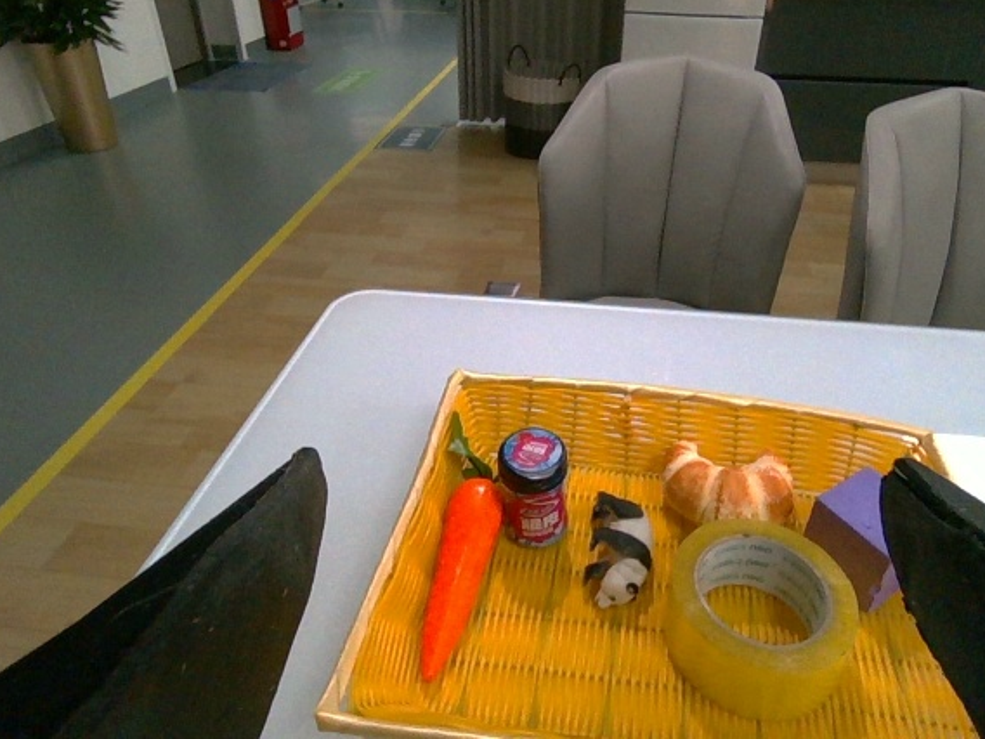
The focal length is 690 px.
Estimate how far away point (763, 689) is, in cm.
37.9
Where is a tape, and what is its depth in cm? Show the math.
Location: (750, 680)
Edge pixels: (664, 609), (857, 635)
Apparent size = sqrt((857 - 664)^2 + (635 - 609)^2) = 195 px
True size ≈ 10.8 cm
Depth = focal length * true size / apparent size = 690 * 10.8 / 195 = 38.2 cm
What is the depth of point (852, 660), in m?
0.430
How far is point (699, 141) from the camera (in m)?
1.023
